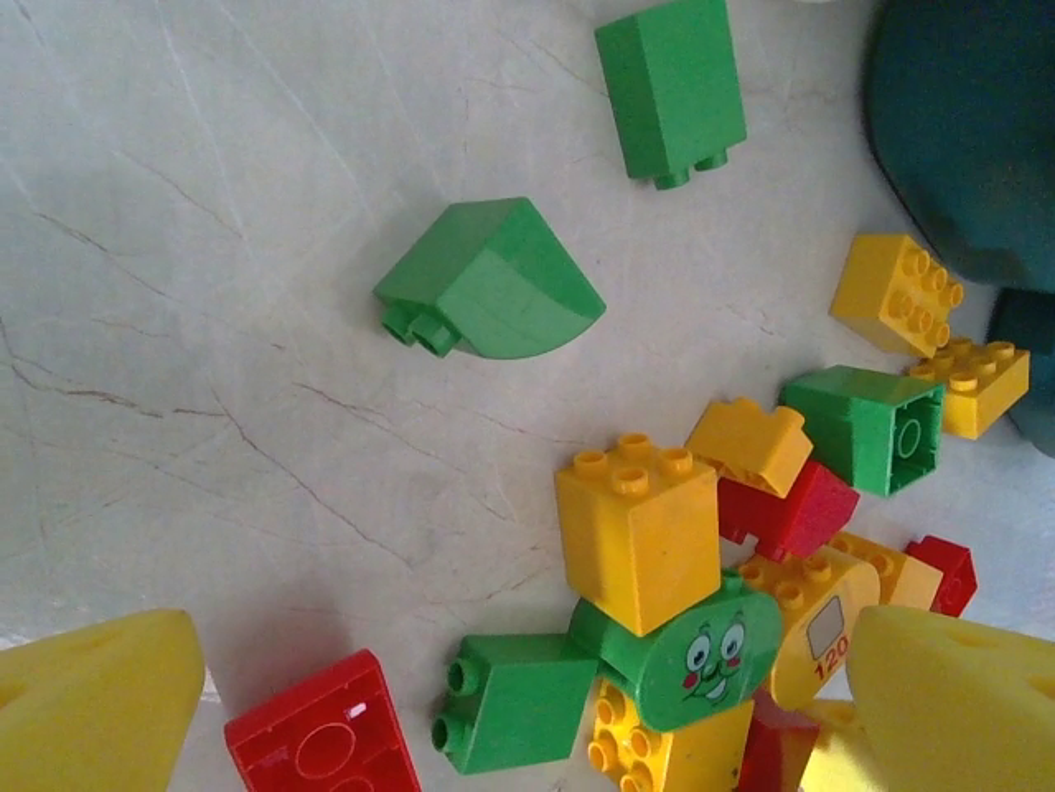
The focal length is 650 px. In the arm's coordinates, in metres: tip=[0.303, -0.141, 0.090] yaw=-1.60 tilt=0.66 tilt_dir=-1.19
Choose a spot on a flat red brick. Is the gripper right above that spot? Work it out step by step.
Flat red brick: at (322, 751)
Spot straight below the gripper: (341, 500)
Gap right in the picture: about -0.016 m
Gap up in the picture: about -0.047 m
Picture right, in the arm's axes = (cos(yaw), sin(yaw)) = (cos(-1.60), sin(-1.60)) = (-0.029, -1.000)
Picture up, in the arm's axes = (-sin(yaw), cos(yaw)) = (1.000, -0.029)
Move = gap right * picture right + gap up * picture up = -0.016 * (-0.029, -1.000) + (-0.047) * (1.000, -0.029) = (-0.047, 0.017) m
New position = tip + move = (0.303, -0.141) + (-0.047, 0.017) = (0.256, -0.124) m
Length of the move = sqrt((-0.047)^2 + 0.017^2) = 0.050 m
Lined up (within 0.02 m)? 0.050 >= 0.02, so no
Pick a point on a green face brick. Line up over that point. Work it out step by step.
Green face brick: at (708, 652)
Spot straight below the gripper: (341, 500)
Gap right in the picture: about 0.093 m
Gap up in the picture: about -0.058 m
Picture right, in the arm's axes = (cos(yaw), sin(yaw)) = (cos(-1.60), sin(-1.60)) = (-0.029, -1.000)
Picture up, in the arm's axes = (-sin(yaw), cos(yaw)) = (1.000, -0.029)
Move = gap right * picture right + gap up * picture up = 0.093 * (-0.029, -1.000) + (-0.058) * (1.000, -0.029) = (-0.061, -0.091) m
New position = tip + move = (0.303, -0.141) + (-0.061, -0.091) = (0.242, -0.232) m
Length of the move = sqrt((-0.061)^2 + (-0.091)^2) = 0.110 m
Lined up already (within 0.02 m)? 0.110 >= 0.02, so no
